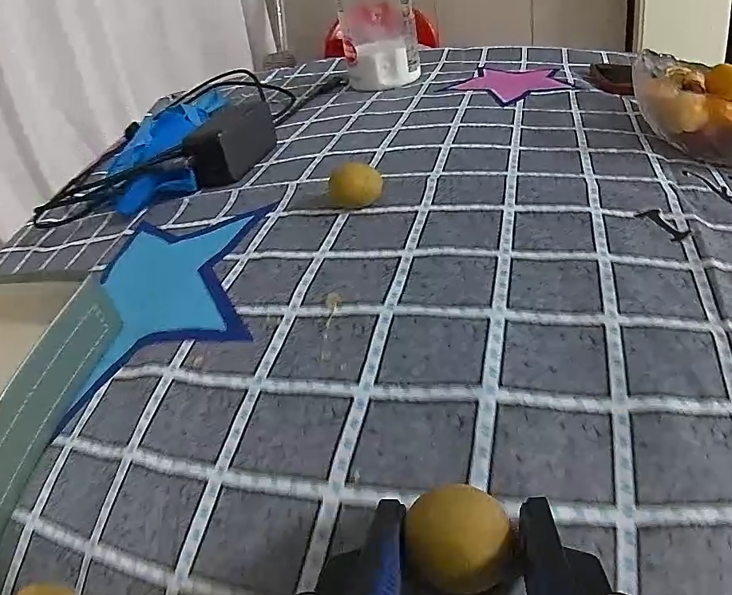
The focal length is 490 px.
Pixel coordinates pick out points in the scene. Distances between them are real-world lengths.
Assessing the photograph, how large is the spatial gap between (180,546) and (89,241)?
28.0 cm

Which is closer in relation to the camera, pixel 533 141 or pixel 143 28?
pixel 533 141

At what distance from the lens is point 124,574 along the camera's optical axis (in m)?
0.131

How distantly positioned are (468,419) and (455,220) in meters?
0.117

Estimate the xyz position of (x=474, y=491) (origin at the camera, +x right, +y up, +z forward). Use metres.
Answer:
(0.024, -0.044, 0.105)

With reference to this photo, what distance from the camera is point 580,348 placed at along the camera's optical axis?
0.159m

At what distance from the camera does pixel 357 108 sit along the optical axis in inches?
16.05

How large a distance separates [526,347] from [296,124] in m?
0.313

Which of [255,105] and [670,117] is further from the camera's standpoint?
[255,105]

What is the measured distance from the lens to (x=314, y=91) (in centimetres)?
47.9

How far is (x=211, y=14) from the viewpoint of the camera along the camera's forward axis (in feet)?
4.131

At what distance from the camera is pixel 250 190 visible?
314mm

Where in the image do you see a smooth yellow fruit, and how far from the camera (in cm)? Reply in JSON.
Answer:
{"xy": [459, 537], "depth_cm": 9.6}

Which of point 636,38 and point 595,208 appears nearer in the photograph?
point 595,208

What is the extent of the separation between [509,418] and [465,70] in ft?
1.353

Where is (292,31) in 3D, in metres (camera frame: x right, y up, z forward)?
(-0.274, 0.872, 1.440)

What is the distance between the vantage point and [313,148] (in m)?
0.347

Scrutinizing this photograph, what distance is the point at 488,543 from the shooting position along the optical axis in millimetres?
95
